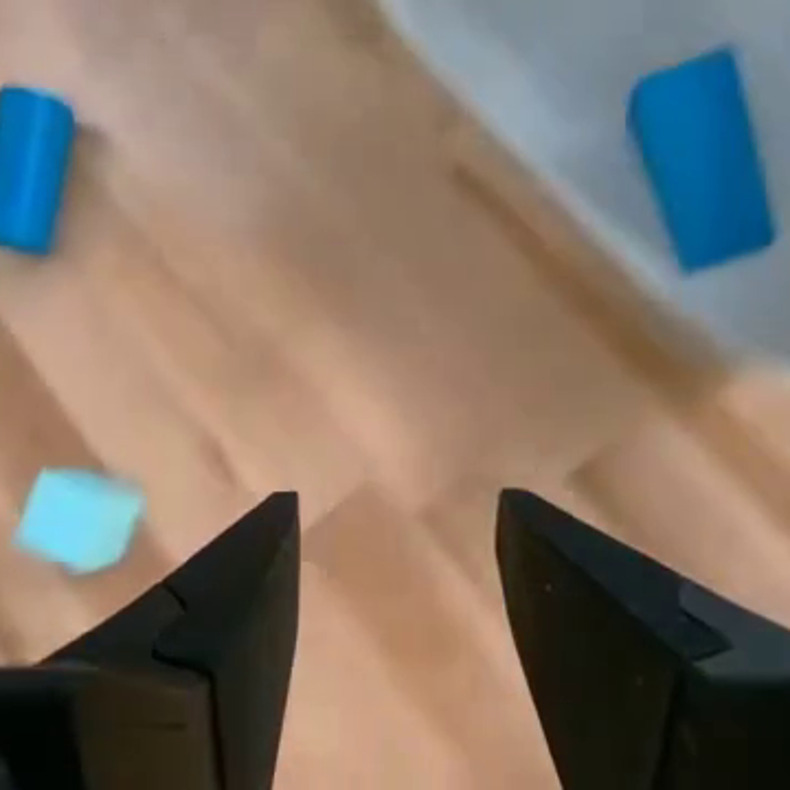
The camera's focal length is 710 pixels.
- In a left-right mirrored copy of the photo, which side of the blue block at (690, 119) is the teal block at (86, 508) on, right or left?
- right
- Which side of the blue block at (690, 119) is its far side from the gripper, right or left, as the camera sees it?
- right
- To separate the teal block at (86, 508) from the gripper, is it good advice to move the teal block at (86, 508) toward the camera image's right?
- no
